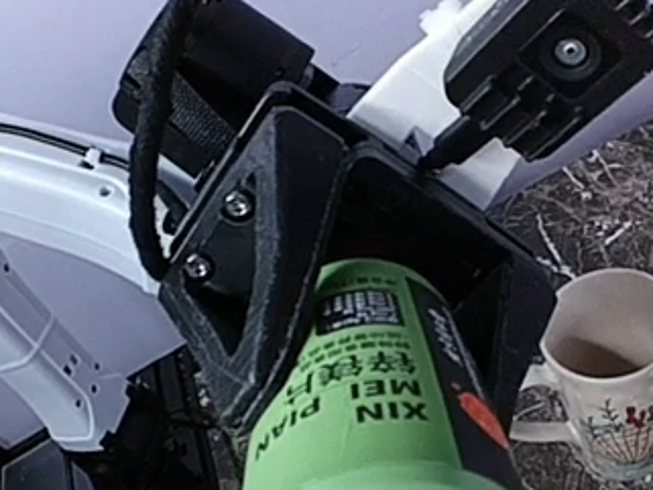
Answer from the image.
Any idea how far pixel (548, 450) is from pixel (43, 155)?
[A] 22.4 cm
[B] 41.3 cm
B
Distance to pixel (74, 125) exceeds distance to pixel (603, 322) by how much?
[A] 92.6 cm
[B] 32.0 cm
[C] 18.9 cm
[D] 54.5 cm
C
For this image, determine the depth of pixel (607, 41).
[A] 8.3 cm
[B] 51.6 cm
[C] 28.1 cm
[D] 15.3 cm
D
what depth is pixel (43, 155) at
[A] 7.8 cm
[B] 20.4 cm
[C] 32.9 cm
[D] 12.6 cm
C
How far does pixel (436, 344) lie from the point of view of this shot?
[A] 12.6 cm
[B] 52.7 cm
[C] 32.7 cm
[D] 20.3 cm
A
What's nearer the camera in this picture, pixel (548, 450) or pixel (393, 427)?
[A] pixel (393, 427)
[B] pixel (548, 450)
A
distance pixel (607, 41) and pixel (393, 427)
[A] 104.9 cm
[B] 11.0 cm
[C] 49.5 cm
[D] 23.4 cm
B
